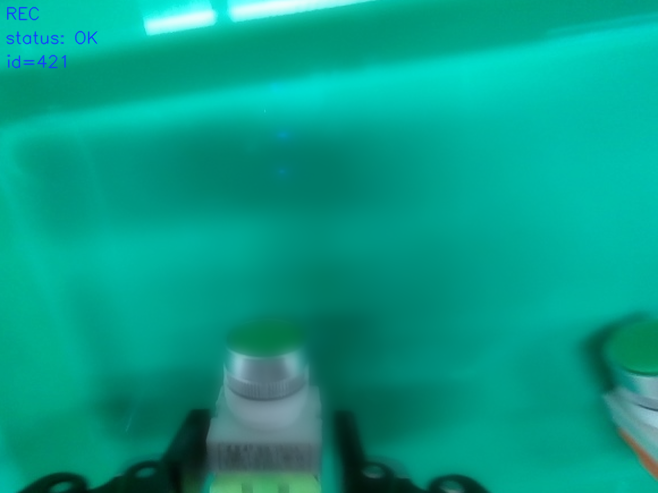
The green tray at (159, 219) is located 9 centimeters from the end effector's fingertips.
